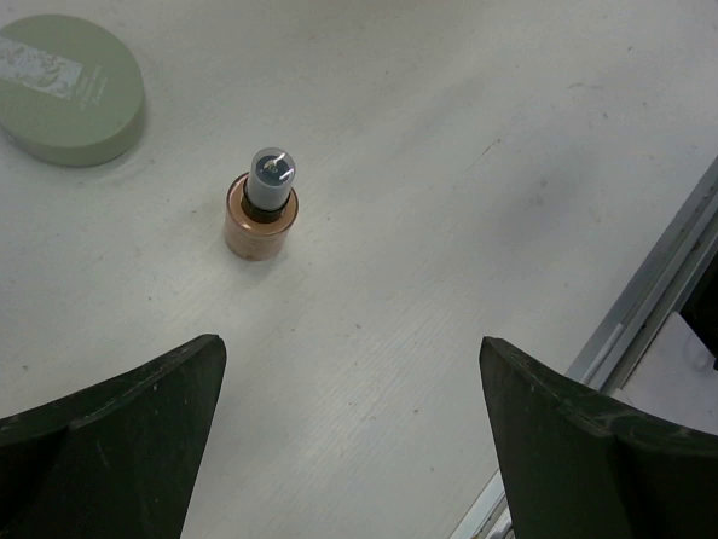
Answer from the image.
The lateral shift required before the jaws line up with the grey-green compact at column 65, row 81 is 154 mm to the left.
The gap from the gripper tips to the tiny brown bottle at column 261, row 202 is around 104 mm.
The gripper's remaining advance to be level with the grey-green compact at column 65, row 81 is 160 mm.
